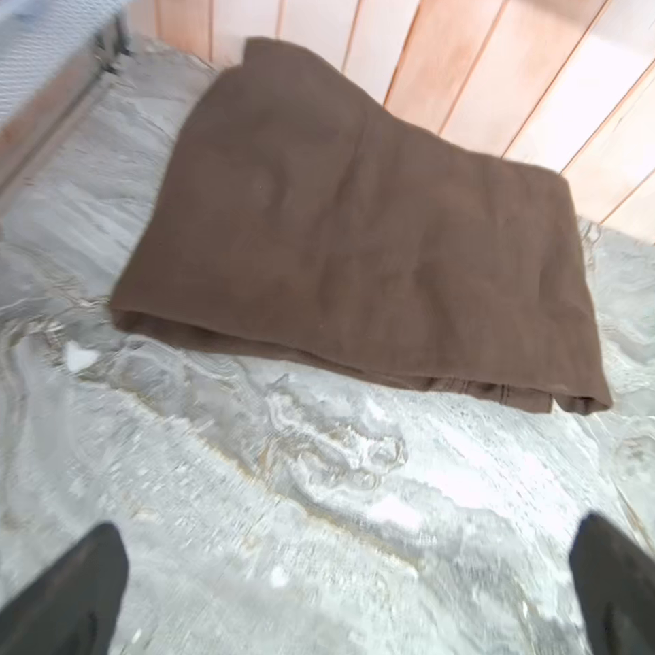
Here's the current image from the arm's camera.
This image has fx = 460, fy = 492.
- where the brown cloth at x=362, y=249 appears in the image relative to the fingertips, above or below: Above
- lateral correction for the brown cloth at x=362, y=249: Right
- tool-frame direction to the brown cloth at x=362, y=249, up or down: Down
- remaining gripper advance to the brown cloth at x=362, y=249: 27.0 cm
